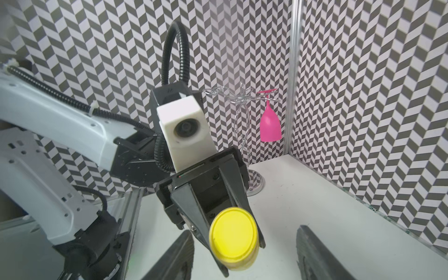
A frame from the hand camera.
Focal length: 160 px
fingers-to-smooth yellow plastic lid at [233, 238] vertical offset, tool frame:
down 0.4 inches
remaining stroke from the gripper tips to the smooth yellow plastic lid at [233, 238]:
0.2 inches
